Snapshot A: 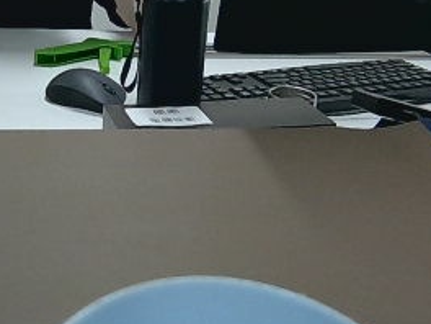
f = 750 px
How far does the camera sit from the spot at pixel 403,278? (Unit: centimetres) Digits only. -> 46.3
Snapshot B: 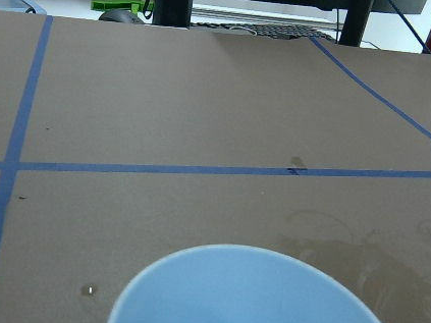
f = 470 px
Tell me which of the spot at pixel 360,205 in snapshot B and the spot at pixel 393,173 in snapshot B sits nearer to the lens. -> spot at pixel 360,205 in snapshot B
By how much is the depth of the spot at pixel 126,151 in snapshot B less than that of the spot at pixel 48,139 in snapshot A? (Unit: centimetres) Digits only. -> 22.5
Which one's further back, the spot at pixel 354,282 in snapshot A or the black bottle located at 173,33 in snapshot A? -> black bottle located at 173,33 in snapshot A
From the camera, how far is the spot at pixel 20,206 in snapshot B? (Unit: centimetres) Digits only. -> 28.5
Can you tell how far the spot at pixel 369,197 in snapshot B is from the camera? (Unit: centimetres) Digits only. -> 36.6
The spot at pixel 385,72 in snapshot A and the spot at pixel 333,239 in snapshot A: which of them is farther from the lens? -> spot at pixel 385,72 in snapshot A
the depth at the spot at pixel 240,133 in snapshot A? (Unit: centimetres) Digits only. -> 63.9
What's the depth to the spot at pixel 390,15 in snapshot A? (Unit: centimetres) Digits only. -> 79.3
